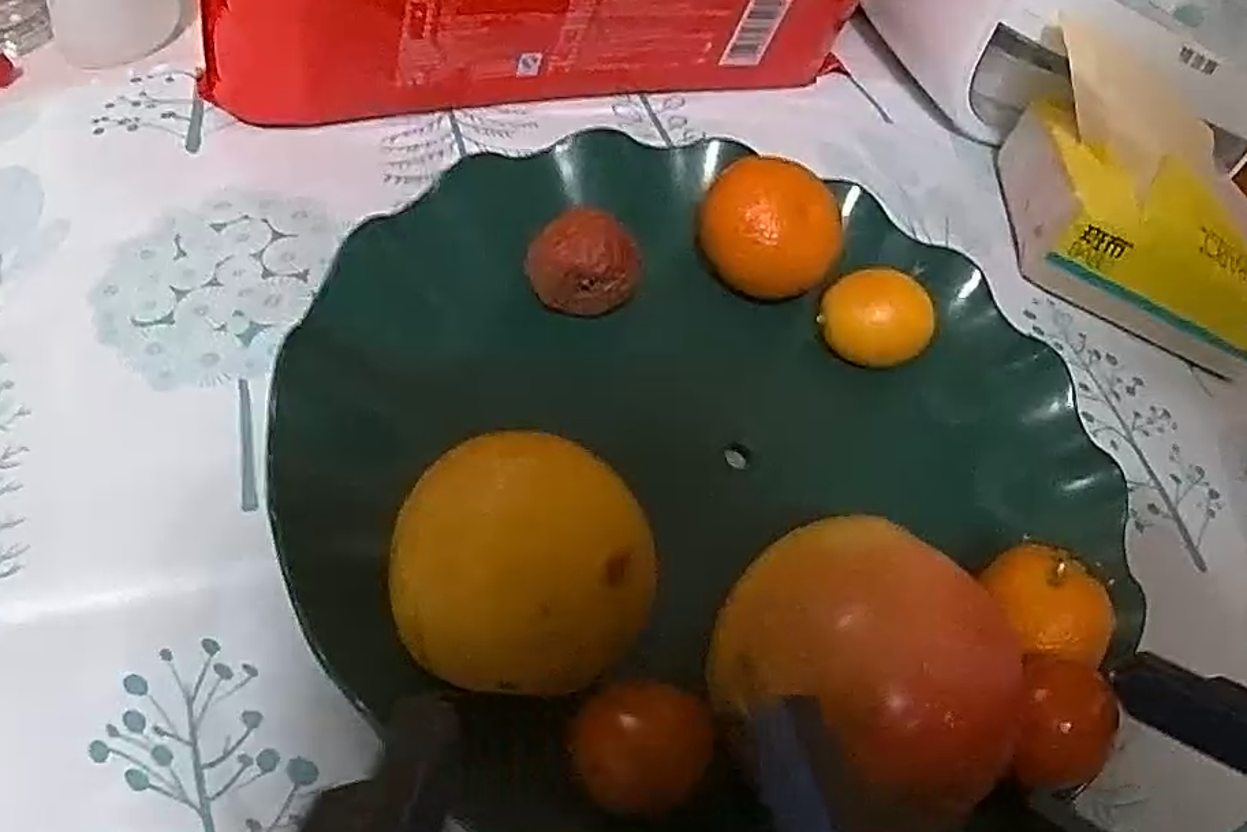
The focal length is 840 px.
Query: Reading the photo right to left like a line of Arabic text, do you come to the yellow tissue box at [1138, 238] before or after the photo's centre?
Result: before
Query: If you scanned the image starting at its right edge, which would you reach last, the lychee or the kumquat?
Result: the lychee
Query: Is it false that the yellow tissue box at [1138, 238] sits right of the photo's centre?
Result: no
